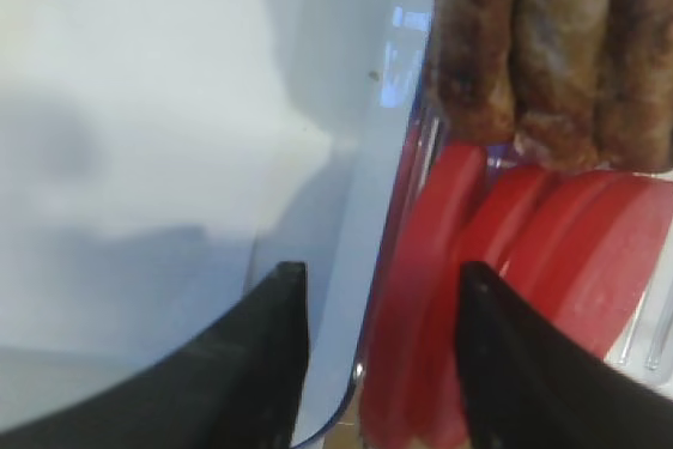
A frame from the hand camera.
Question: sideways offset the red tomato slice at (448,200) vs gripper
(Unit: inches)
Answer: 0.6 right

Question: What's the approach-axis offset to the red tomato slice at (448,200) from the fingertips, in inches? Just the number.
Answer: 0.6

